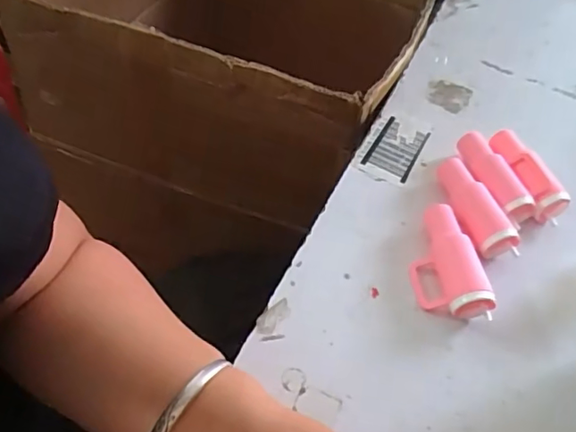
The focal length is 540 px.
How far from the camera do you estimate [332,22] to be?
3.182 ft

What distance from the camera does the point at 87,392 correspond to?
0.301m

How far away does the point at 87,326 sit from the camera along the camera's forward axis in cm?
30.8

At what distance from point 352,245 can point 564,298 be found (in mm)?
156

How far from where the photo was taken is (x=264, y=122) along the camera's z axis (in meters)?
0.529

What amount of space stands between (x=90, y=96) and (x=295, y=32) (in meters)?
0.550

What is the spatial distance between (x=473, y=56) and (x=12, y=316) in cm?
47.4

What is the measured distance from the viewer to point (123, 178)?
64.9 cm

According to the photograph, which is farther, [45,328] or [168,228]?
[168,228]

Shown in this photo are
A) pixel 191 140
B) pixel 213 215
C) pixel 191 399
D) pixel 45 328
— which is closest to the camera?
pixel 191 399

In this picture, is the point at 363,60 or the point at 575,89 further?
the point at 363,60

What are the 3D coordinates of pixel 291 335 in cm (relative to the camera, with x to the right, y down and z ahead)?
(0.2, 7.7, 34.9)

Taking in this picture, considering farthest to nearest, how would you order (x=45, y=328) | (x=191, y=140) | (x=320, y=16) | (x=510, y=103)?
(x=320, y=16) → (x=191, y=140) → (x=510, y=103) → (x=45, y=328)

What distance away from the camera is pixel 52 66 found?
567 millimetres

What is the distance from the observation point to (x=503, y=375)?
34.6 cm

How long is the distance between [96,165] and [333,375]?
1.423 feet

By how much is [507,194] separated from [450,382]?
15.3 centimetres

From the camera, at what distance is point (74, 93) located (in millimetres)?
585

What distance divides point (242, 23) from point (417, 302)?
0.829 m

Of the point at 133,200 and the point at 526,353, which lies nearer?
the point at 526,353

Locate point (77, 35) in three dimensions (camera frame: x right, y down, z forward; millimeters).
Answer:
(-206, -177, 528)

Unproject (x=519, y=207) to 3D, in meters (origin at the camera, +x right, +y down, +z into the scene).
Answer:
(0.173, -0.006, 0.405)

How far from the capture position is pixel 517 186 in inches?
16.05
